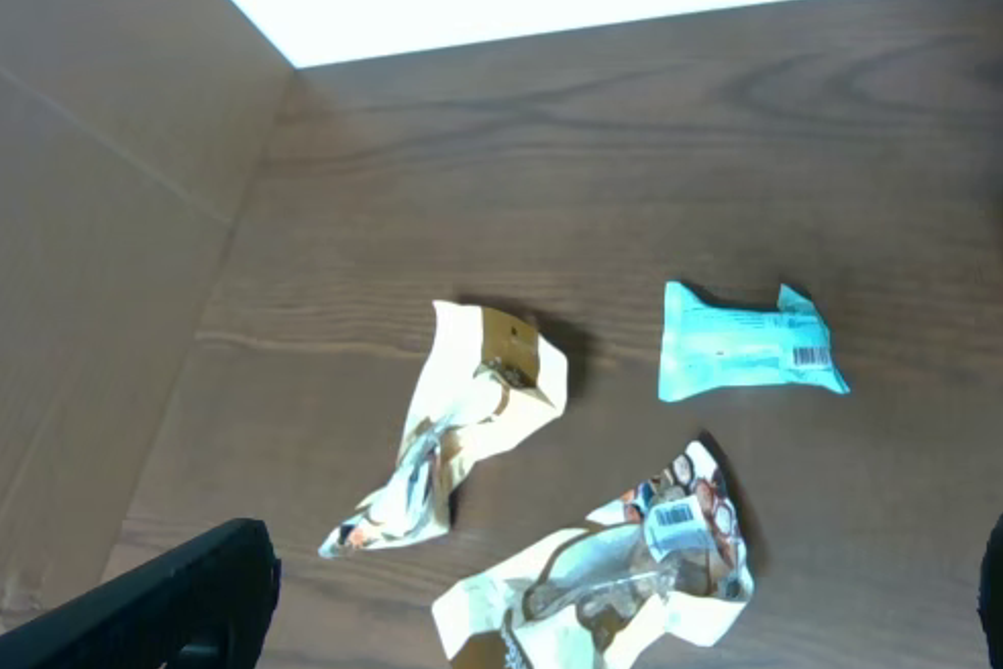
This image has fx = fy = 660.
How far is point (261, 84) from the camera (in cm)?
73.9
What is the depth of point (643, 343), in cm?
50.6
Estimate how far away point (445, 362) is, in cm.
53.2
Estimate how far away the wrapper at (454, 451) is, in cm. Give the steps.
Real size ≈ 17.8 cm
Endpoints: (412, 543), (516, 319)
Apparent size = √((516 - 412)² + (543 - 319)²) = 247 px
Distance from the camera = focal length · real size / apparent size = 660 · 17.8 / 247 = 47.6 cm
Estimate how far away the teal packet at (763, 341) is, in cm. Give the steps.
Real size ≈ 11.0 cm
Endpoints: (663, 341), (828, 341)
Apparent size = 828 - 663 = 165 px
Distance from the camera = focal length · real size / apparent size = 660 · 11.0 / 165 = 44.0 cm
